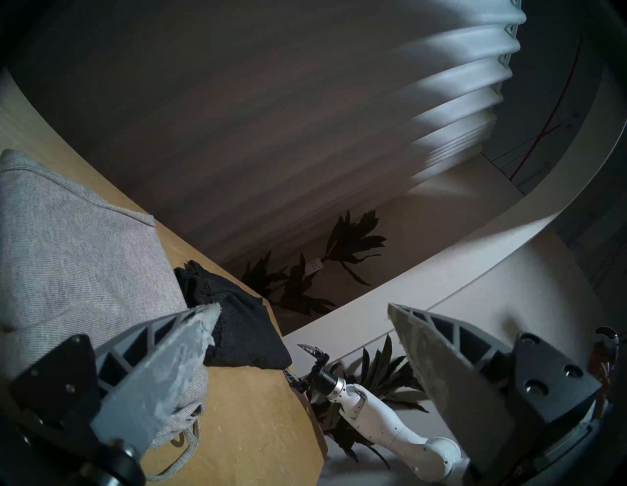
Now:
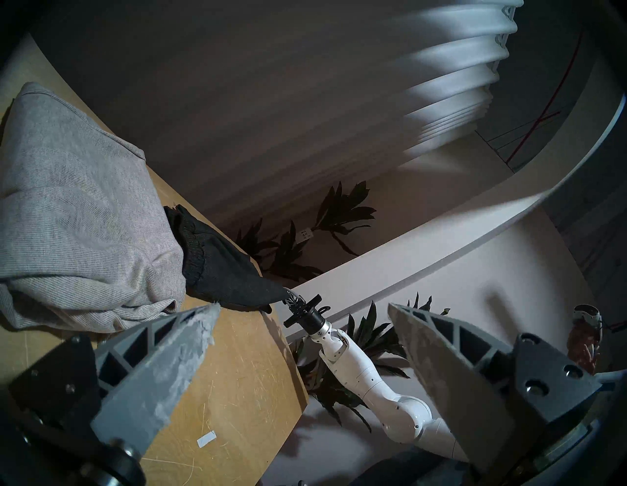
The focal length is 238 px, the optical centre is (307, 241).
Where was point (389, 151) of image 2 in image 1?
[396, 178]
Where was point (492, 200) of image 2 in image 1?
[505, 225]
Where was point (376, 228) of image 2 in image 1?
[388, 258]
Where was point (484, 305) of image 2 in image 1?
[501, 330]
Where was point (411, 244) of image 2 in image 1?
[426, 275]
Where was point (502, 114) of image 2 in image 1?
[506, 132]
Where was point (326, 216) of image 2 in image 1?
[335, 246]
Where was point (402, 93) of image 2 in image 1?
[409, 122]
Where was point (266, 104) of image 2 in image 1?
[274, 140]
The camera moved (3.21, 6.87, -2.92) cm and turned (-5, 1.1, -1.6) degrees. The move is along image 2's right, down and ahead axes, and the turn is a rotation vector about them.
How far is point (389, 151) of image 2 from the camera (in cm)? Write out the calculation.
In image 1: (396, 178)
Lens distortion: small
Without the rotation = (396, 178) rotated by (5, -1.1, 1.6) degrees = (395, 158)
Parallax in y = 158 - 151 = 7 px, too small to triangulate
Depth ~ 170.0 cm
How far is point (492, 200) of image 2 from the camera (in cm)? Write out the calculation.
In image 1: (505, 225)
Lens distortion: too large to triangulate
Depth ~ 122.6 cm
